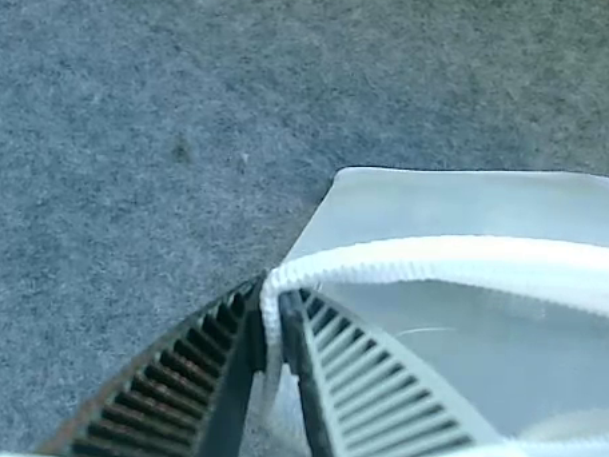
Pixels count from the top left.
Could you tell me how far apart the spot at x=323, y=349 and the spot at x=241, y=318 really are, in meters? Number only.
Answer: 0.021
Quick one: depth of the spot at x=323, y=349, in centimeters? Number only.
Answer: 11.2
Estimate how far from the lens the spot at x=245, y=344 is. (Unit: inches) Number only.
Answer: 4.8
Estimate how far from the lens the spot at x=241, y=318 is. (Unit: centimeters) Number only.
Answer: 12.4
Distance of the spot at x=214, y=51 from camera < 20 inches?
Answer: Yes
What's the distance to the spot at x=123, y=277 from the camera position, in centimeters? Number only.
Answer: 29.7
